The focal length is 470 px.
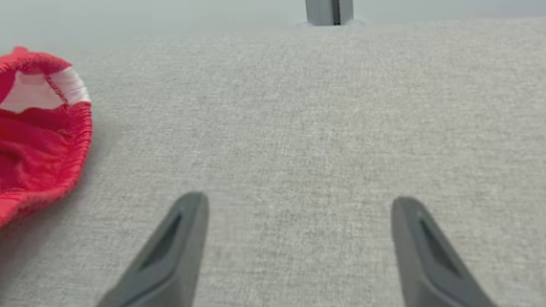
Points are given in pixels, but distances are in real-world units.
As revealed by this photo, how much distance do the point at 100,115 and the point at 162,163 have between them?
0.230 feet

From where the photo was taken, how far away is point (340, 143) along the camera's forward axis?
0.716ft

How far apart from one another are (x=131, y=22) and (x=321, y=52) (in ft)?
1.588

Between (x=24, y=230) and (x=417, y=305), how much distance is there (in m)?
0.180

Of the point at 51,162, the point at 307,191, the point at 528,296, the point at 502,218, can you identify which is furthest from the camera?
the point at 51,162

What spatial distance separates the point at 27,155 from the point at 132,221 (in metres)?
0.069

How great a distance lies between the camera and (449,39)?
0.306 meters

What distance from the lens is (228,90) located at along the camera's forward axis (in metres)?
0.278

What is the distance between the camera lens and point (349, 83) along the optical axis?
0.265 m

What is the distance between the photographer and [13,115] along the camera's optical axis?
236 mm

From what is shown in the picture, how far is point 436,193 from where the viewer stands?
18.3cm

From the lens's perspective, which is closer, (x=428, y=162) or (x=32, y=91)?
(x=428, y=162)

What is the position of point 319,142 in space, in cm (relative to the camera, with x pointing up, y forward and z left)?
(0.5, 22.0, -2.2)

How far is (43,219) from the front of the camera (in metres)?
0.207

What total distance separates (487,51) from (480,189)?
137 mm

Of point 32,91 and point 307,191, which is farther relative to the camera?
point 32,91

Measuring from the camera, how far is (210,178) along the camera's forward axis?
21.2 cm

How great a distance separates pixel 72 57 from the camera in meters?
0.357

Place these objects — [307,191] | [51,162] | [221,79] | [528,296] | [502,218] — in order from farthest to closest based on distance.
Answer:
[221,79], [51,162], [307,191], [502,218], [528,296]

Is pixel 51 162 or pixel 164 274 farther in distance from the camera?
pixel 51 162

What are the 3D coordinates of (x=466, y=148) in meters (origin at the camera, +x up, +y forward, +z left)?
(0.002, 0.204, -0.085)

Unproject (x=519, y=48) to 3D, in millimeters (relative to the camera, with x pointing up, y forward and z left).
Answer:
(64, 280, -150)

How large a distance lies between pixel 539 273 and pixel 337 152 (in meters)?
0.097
